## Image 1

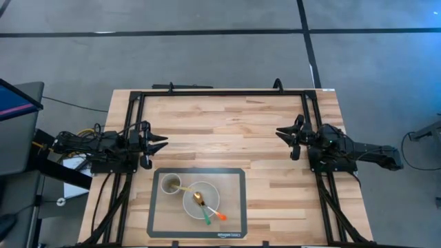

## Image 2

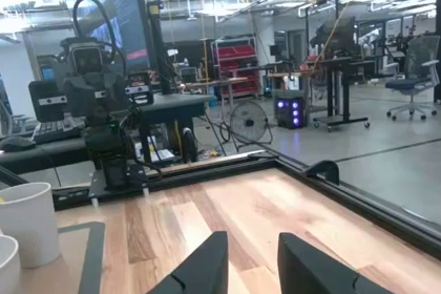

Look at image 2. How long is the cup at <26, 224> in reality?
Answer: 12.5 cm
